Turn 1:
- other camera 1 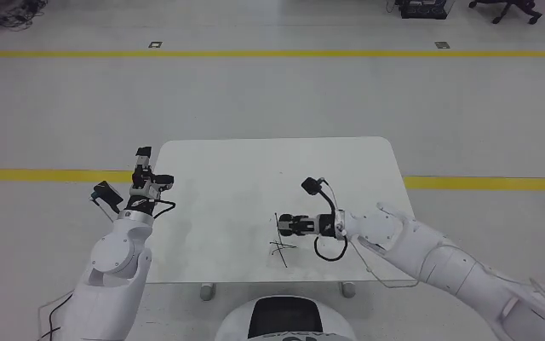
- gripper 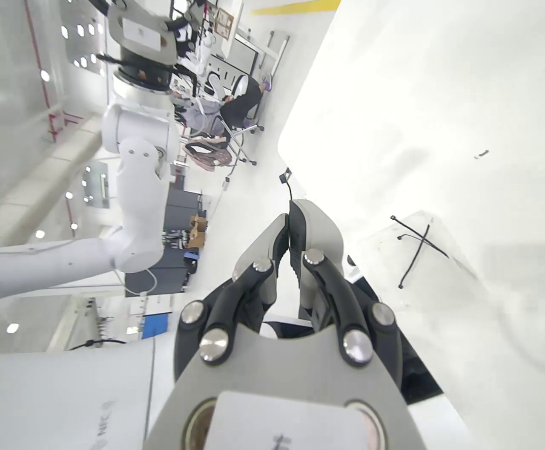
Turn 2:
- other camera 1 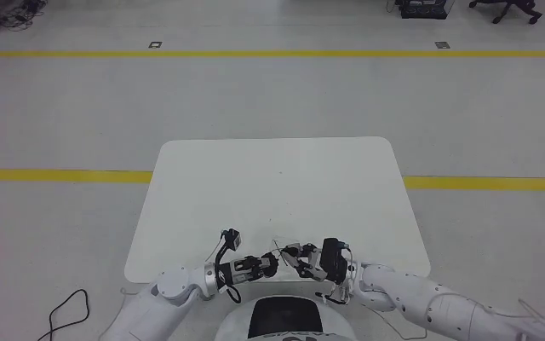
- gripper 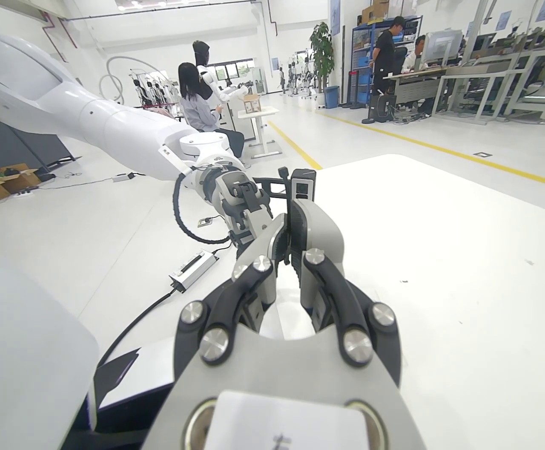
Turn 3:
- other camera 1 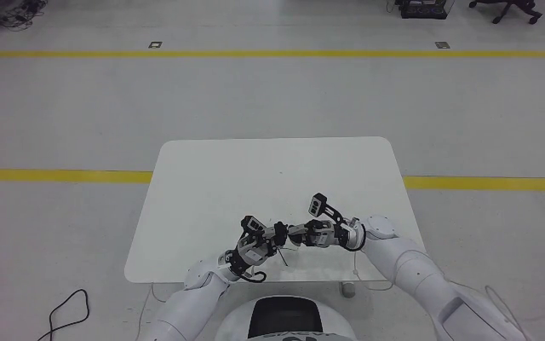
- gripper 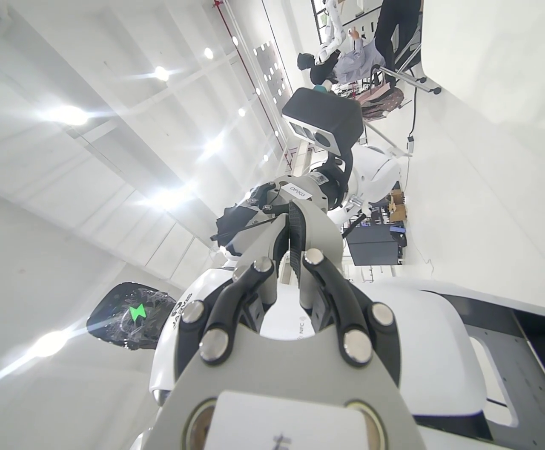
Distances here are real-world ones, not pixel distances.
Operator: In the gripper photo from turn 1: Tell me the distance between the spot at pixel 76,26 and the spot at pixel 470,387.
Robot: ~24.4 feet
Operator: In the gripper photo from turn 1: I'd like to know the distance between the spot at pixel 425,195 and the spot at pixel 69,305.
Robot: ~21.1 feet
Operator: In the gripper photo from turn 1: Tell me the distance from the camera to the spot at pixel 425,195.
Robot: ~0.8 feet
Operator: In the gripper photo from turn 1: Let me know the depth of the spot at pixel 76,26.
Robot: ~13.3 feet
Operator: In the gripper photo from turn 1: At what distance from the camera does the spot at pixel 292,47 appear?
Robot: ~7.1 feet
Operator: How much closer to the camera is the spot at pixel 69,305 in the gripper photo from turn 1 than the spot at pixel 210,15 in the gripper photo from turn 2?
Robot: 2.2 feet
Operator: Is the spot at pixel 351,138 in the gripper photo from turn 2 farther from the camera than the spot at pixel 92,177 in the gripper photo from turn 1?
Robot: nope
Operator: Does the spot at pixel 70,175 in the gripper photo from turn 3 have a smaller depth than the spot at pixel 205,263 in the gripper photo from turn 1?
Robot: yep
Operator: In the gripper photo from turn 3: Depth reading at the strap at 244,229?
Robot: ~0.6 feet
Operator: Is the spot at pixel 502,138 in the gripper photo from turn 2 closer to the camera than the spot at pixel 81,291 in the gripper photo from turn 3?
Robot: yep
